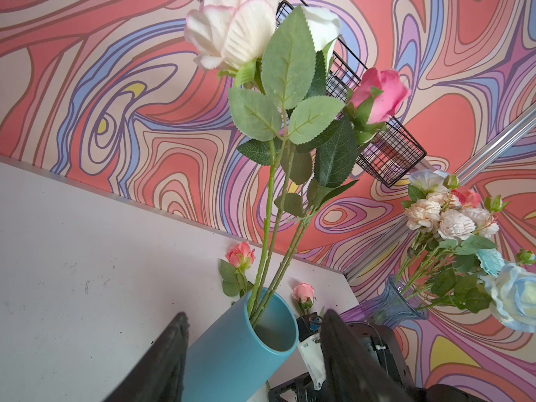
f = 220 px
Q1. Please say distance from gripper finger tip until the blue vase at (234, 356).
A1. 6.7 in

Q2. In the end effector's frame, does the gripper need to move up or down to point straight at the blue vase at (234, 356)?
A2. down

